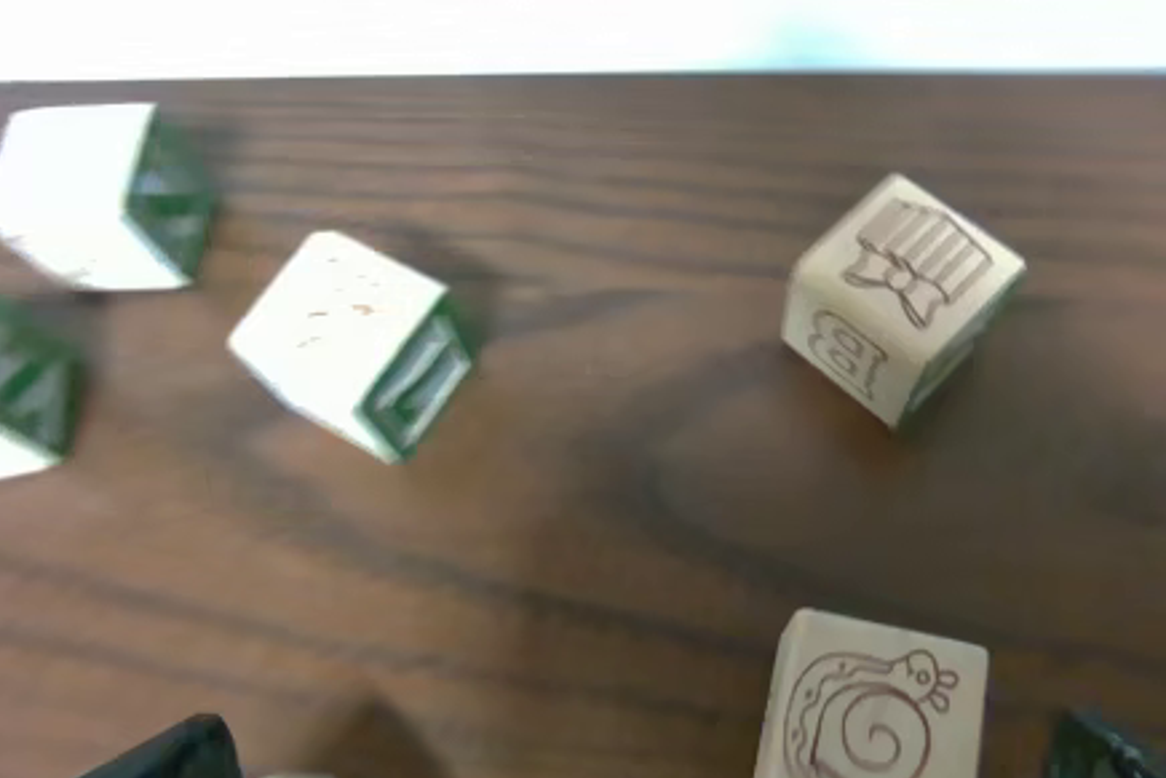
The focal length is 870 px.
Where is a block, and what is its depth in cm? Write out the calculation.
Pixel: (907, 276)
Edges: (830, 377), (956, 214)
Span in the image = √((956 − 830)² + (377 − 214)²) = 206 px
Real span ≈ 3.9 cm
Distance from the camera = focal length × real span ÷ span in the image = 870 × 3.9 ÷ 206 = 16.5 cm
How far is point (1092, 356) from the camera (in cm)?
18.3
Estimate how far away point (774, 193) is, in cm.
20.3
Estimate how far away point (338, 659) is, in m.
0.17
